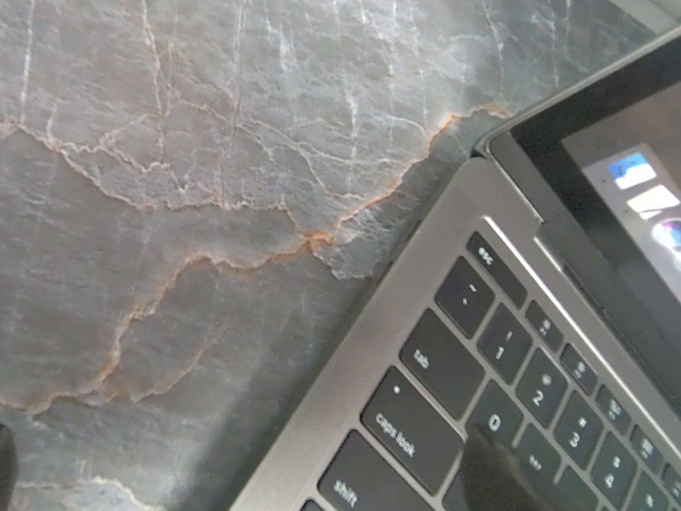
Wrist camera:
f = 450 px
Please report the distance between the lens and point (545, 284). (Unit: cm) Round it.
16cm
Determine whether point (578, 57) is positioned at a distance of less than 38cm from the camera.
yes
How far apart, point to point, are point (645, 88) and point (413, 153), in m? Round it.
0.06m
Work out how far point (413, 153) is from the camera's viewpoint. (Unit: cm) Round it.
15cm
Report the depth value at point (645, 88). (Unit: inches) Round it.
5in
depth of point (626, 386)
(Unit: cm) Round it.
18cm
